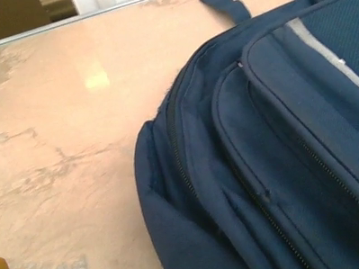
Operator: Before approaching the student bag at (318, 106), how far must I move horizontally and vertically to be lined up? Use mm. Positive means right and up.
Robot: (75, 4)
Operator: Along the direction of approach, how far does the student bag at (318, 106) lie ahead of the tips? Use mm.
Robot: 113
